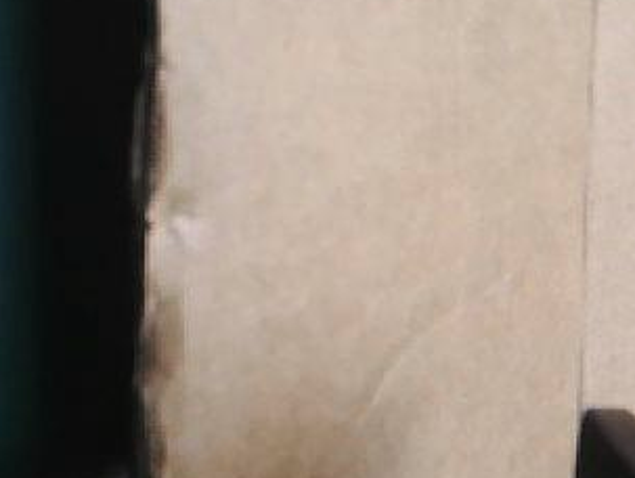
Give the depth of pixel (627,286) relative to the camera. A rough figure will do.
About 7 inches.
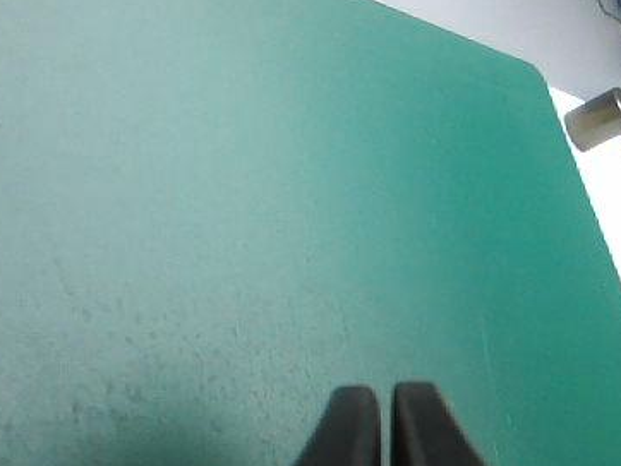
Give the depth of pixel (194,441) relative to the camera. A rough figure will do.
About 17 inches.
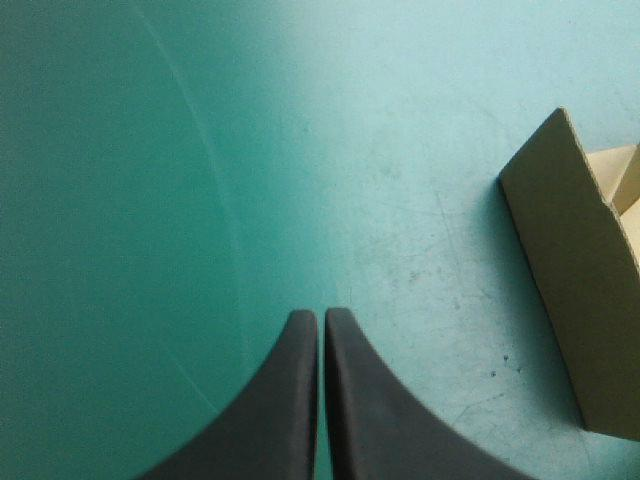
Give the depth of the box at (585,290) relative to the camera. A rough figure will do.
About 11 inches.
